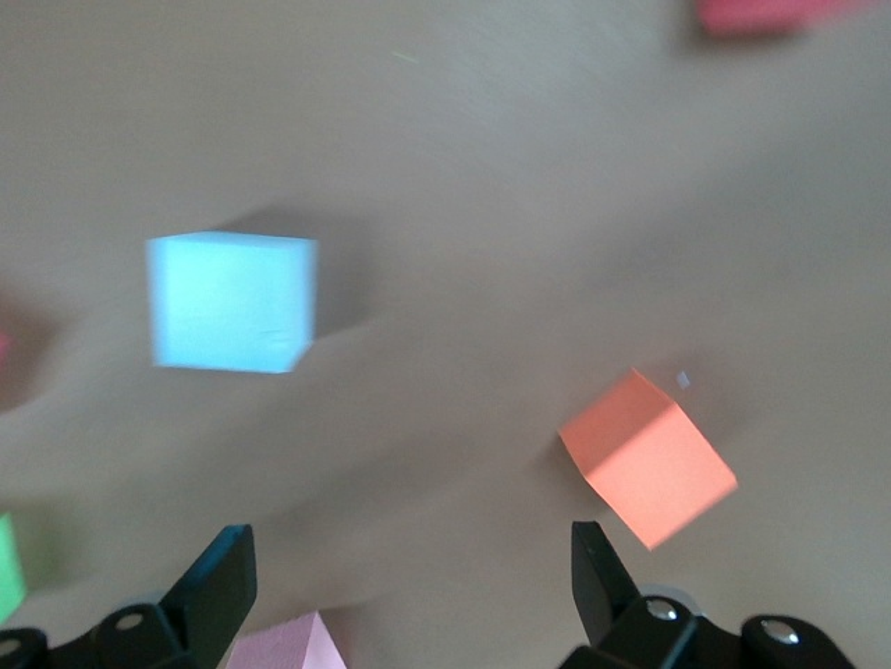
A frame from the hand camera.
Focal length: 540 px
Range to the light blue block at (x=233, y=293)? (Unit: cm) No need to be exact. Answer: 25 cm
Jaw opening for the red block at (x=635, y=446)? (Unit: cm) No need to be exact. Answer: 8 cm
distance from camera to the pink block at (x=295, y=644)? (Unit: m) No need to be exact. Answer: 0.35 m
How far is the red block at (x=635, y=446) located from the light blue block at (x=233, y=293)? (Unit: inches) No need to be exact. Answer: 8 in
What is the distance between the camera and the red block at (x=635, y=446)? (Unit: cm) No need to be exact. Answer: 28 cm
